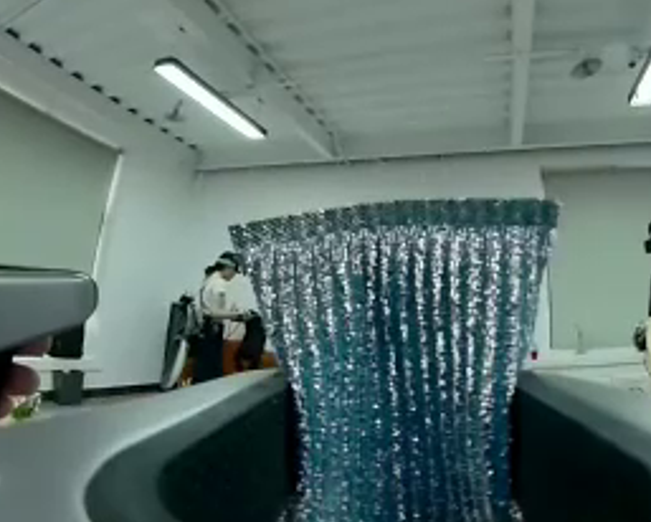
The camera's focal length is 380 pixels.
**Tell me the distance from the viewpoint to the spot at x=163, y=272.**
4.37 meters

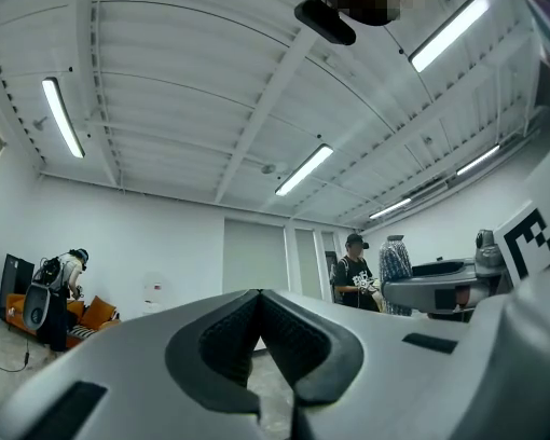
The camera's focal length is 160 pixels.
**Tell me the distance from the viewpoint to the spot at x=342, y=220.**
4.58 meters

